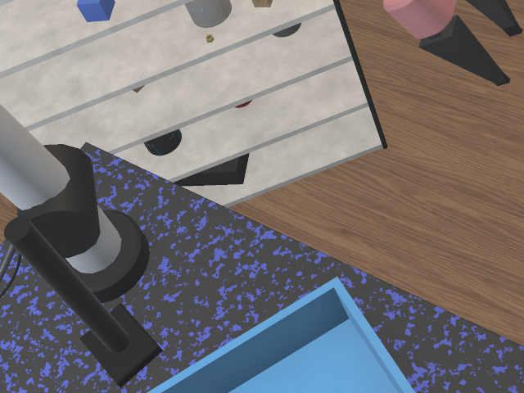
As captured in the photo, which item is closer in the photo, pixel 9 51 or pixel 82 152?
pixel 82 152

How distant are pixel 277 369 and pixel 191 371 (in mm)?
105

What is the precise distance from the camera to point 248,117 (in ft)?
6.797

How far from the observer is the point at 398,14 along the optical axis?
3.461ft

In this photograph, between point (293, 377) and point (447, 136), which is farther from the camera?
point (447, 136)

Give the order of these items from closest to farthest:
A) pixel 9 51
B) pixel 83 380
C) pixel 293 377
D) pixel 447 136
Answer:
pixel 293 377 → pixel 83 380 → pixel 9 51 → pixel 447 136

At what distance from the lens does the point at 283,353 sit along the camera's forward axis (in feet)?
3.816

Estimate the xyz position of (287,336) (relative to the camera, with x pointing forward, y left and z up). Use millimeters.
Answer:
(1144, -28, -151)

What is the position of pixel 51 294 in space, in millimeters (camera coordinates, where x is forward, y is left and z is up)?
(1320, 262, -121)

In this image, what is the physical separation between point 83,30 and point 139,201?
19.14 inches

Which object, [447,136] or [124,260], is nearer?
[124,260]

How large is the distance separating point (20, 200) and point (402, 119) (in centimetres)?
115.0

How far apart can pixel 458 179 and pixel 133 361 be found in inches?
39.08

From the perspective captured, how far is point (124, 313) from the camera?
4.110 feet

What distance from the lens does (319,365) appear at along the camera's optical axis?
1153 millimetres

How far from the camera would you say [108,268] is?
4.171 ft

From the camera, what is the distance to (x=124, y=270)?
1.263 metres

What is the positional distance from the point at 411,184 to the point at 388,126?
6.11 inches

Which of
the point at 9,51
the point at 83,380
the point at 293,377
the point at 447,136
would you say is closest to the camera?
the point at 293,377

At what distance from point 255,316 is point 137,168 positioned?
0.963ft

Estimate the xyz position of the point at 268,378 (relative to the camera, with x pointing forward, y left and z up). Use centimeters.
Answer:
(116.3, -0.8, -19.9)

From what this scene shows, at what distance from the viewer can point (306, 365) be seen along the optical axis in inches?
45.59

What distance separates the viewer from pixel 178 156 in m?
2.068
